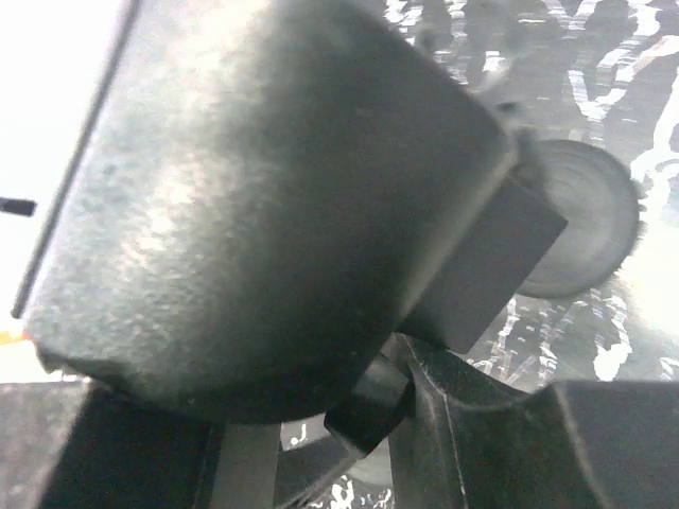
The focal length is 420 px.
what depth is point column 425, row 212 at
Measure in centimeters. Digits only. 7
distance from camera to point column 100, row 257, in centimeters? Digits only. 5
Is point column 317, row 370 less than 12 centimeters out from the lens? Yes.
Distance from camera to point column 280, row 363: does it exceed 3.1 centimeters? Yes.
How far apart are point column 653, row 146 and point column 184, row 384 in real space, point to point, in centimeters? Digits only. 33
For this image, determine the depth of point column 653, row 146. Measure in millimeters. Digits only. 276
